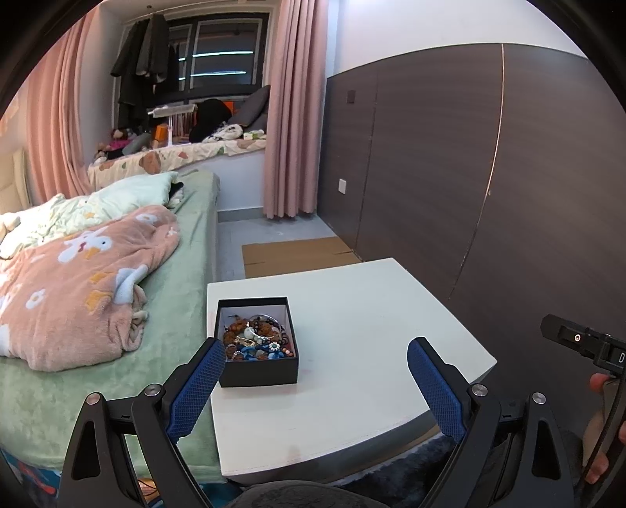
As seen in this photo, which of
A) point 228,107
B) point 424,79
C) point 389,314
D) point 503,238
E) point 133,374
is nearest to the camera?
point 133,374

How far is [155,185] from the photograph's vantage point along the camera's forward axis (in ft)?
2.508

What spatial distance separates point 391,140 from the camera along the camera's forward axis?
3.205 feet

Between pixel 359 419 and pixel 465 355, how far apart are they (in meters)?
0.217

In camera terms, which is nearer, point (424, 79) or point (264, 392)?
point (264, 392)

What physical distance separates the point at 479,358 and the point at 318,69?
6.093 feet

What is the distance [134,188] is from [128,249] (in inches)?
18.80

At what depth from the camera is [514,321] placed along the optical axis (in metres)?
0.535

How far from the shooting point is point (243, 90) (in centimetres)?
194.0

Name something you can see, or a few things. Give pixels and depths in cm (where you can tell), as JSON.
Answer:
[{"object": "black open box", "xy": [258, 365], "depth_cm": 25.8}, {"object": "bed", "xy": [78, 274]}, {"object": "white table", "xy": [352, 383], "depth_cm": 29.9}, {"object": "dark wardrobe wall", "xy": [489, 176], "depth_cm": 56.1}]

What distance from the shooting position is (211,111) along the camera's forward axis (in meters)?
1.580

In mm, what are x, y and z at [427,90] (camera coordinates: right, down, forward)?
(448, -723, 678)

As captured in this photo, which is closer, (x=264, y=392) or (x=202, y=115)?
(x=264, y=392)

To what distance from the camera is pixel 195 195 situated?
993 mm

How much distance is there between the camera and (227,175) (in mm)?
1621

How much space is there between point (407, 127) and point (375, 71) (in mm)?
449

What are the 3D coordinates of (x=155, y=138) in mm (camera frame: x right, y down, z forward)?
(-1219, -1021, 1334)

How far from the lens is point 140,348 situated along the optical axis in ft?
0.981
